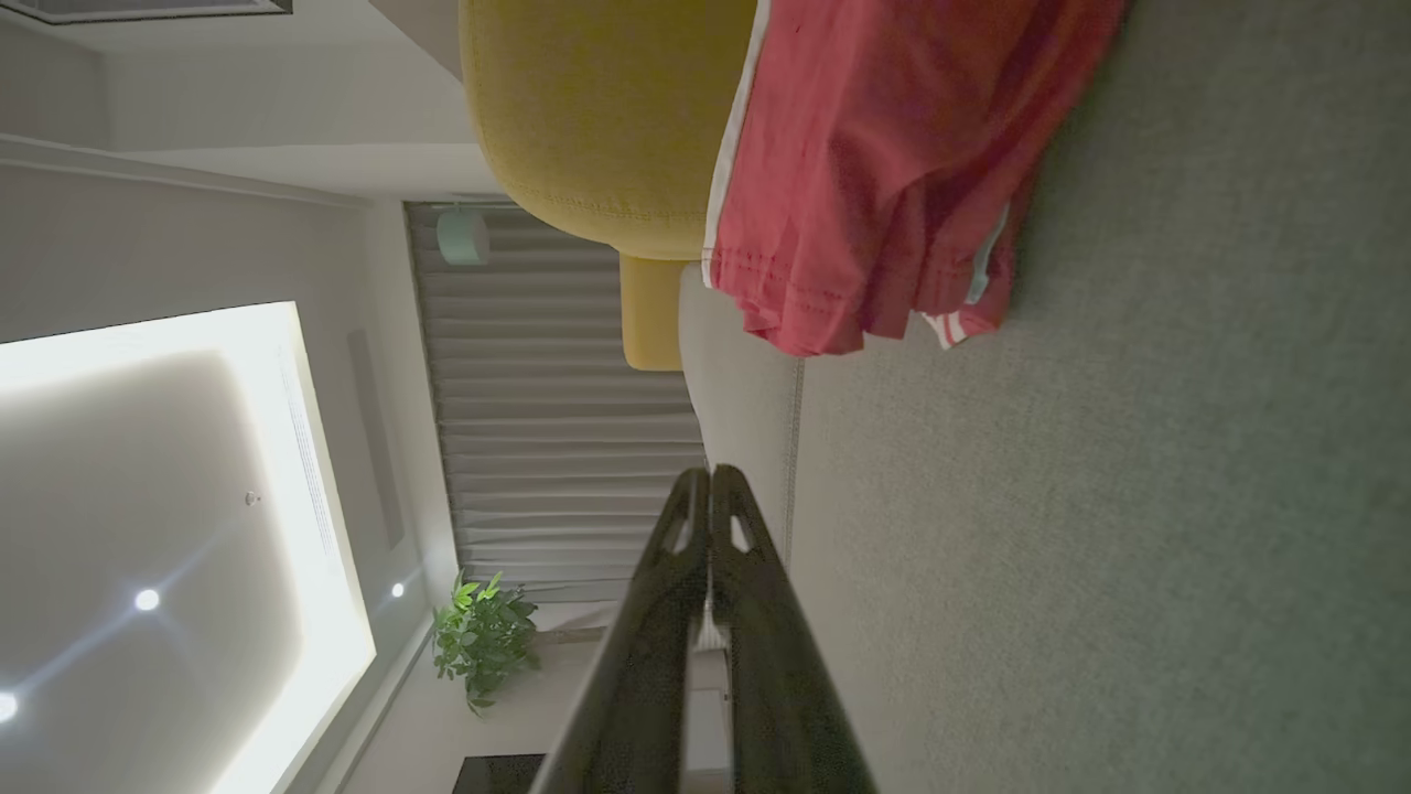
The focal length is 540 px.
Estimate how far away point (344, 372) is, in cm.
321.8
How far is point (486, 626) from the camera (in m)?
3.480
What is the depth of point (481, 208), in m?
3.447
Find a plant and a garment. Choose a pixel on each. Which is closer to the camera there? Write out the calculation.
Plant: at (482, 624), depth ≈ 345.4 cm
Garment: at (908, 95), depth ≈ 12.7 cm
Comparison: 12.7 < 345.4
Closer: garment
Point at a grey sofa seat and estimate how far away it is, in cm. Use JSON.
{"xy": [1095, 519], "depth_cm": 14.5}
